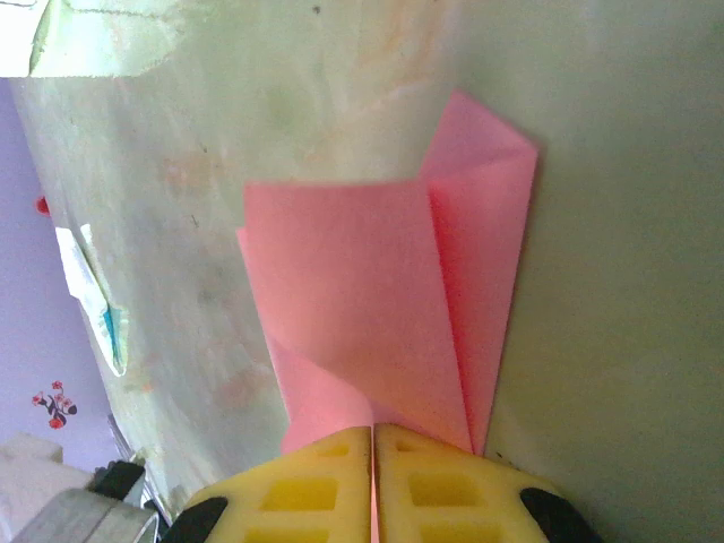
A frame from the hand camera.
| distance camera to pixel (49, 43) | 257 millimeters. |
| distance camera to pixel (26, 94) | 386 millimeters. |
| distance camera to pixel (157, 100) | 147 millimeters. |
